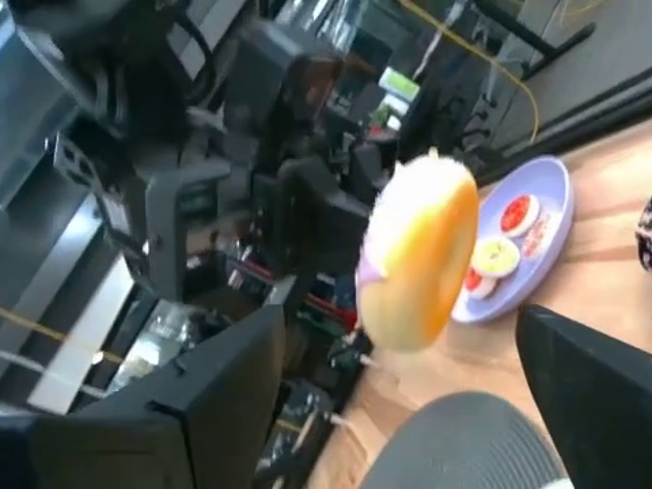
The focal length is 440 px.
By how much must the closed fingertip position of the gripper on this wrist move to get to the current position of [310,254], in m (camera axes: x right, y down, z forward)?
(-0.027, -0.014, 0.113)

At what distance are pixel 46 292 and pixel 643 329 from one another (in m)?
3.685

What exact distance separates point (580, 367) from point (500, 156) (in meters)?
0.639

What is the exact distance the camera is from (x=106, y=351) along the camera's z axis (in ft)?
11.178

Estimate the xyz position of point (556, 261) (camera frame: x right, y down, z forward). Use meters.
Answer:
(0.210, 0.016, 0.386)

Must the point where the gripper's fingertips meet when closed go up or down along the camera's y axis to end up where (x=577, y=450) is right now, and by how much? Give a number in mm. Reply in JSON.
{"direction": "down", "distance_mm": 19}

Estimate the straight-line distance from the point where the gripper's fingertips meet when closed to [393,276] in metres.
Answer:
0.048

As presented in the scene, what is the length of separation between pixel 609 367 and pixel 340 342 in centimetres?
73.5

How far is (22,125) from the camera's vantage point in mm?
2990

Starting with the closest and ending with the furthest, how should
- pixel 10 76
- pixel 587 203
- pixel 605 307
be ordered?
pixel 605 307 → pixel 587 203 → pixel 10 76

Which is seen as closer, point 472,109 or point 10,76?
point 10,76

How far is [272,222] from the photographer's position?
0.676ft

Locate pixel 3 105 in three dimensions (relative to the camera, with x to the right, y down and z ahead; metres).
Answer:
(-1.981, -0.860, 2.903)

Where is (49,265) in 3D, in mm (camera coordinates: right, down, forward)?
(-1927, 149, 3269)

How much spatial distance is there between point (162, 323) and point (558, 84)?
10.884 feet

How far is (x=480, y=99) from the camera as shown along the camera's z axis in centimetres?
393.4

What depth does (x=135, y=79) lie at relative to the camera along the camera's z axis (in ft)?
0.765

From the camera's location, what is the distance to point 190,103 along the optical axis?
0.272 meters

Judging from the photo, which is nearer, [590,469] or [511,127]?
[590,469]

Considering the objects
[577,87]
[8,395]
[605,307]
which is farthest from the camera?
[8,395]

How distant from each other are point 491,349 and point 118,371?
354.9 centimetres

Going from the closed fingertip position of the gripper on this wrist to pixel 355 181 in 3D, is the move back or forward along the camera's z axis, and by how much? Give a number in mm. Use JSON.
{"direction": "forward", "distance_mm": 136}

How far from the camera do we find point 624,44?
7.223 feet

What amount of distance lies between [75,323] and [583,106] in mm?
3609

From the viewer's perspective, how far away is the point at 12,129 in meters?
2.967

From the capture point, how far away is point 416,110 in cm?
253.0

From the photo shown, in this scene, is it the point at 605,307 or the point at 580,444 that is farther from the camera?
the point at 605,307
